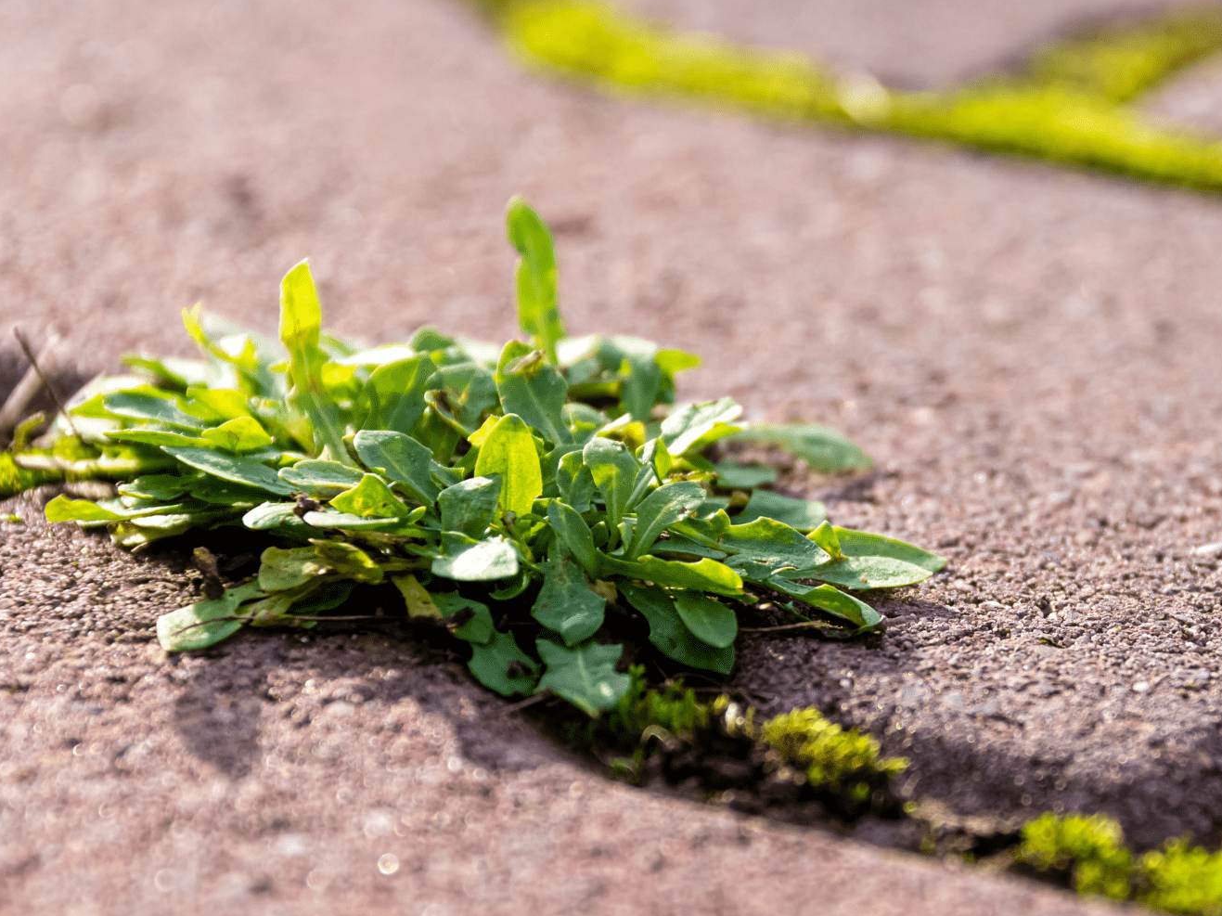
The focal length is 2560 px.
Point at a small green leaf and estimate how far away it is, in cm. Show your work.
Position in the image: (533, 277)
Edge pixels: (518, 197), (551, 359)
Size in the image = sqrt((551 - 518)^2 + (359 - 197)^2) = 165 px
True size ≈ 2.1 cm
Distance = focal length * true size / size in the image = 2560 * 2.1 / 165 = 32.6 cm
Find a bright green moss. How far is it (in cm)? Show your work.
Position in the image: (829, 754)
Edge pixels: (762, 724), (888, 784)
Size in the image = sqrt((888 - 762)^2 + (784 - 724)^2) = 140 px
True size ≈ 1.5 cm
Distance = focal length * true size / size in the image = 2560 * 1.5 / 140 = 27.4 cm
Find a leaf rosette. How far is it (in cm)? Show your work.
Position in the image: (473, 487)
Edge pixels: (60, 433), (941, 565)
Size in the image = sqrt((941 - 60)^2 + (565 - 433)^2) = 891 px
True size ≈ 10.6 cm
Distance = focal length * true size / size in the image = 2560 * 10.6 / 891 = 30.5 cm
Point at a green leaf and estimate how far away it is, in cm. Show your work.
Position in the image: (308, 361)
Edge pixels: (290, 269), (333, 460)
Size in the image = sqrt((333 - 290)^2 + (460 - 269)^2) = 196 px
True size ≈ 2.4 cm
Distance = focal length * true size / size in the image = 2560 * 2.4 / 196 = 31.3 cm
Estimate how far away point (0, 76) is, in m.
0.440
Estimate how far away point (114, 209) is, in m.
0.396
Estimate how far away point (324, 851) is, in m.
0.265
